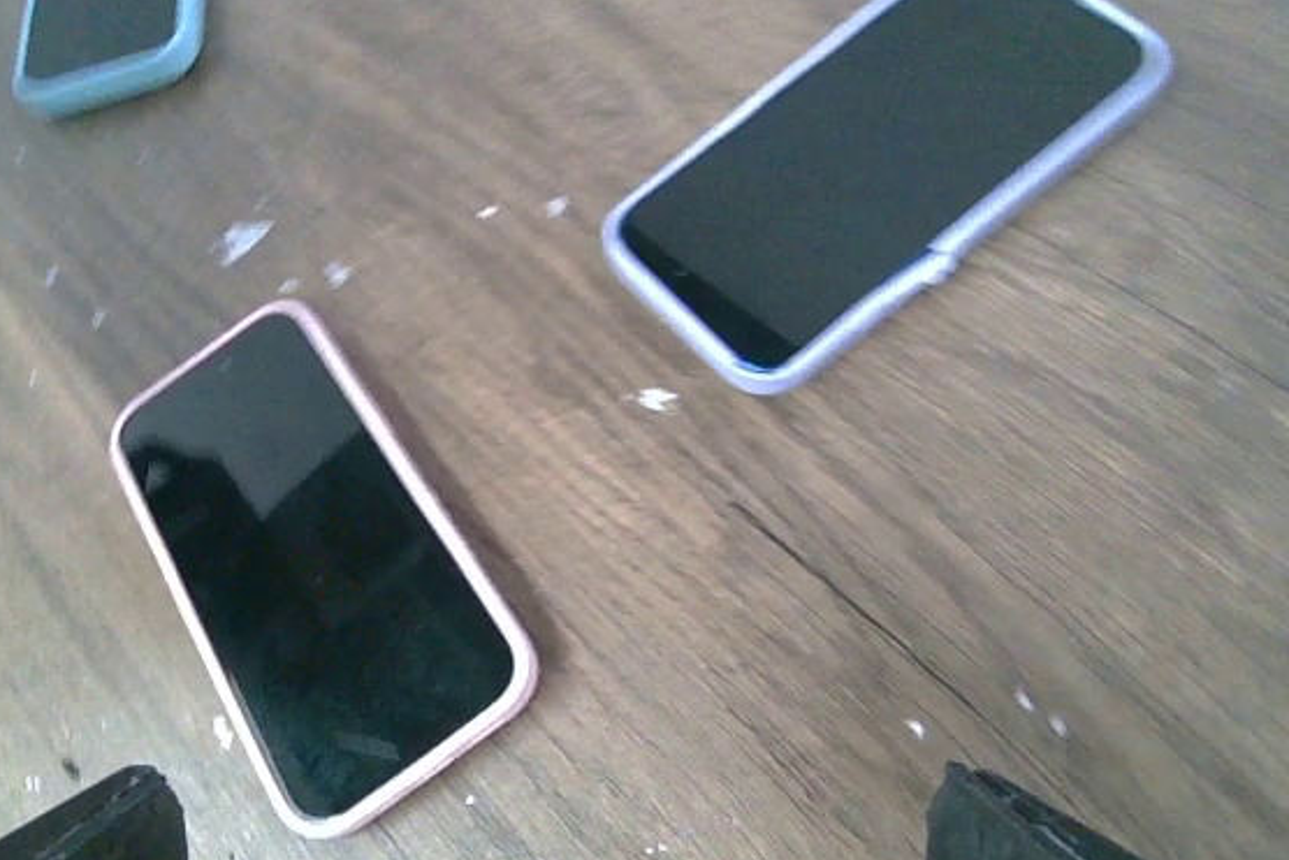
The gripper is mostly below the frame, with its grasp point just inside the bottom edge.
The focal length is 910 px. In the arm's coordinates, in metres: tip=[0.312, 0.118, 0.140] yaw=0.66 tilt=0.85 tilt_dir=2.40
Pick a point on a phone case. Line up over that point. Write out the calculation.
Phone case: pixel (1127, 103)
Where the gripper would land: (658, 855)
Error right in the picture ~ 0.137 m
Error up in the picture ~ 0.189 m
Picture right, in the arm's axes = (cos(yaw), sin(yaw)) = (cos(0.66), sin(0.66)) = (0.790, 0.613)
Picture up, in the arm's axes = (-sin(yaw), cos(yaw)) = (-0.613, 0.790)
Move = error right * picture right + error up * picture up = 0.137 * (0.790, 0.613) + 0.189 * (-0.613, 0.790) = (-0.008, 0.233) m
Goal = tip + move = (0.312, 0.118) + (-0.008, 0.233) = (0.304, 0.351) m
Distance to move = sqrt((-0.008)**2 + 0.233**2) = 0.233 m
Lined up already (within 0.02 m)? 0.233 >= 0.02, so no
